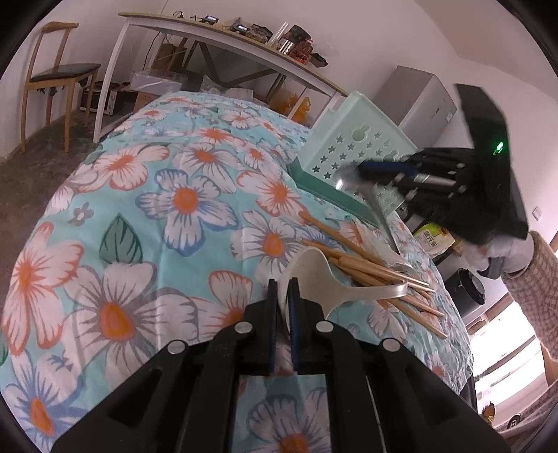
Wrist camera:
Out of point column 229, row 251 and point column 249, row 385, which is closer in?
point column 249, row 385
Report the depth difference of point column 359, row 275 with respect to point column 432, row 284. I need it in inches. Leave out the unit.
-5
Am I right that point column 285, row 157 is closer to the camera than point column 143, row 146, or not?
no
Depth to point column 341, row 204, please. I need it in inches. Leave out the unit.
11
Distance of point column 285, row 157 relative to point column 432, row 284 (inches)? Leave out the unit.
13
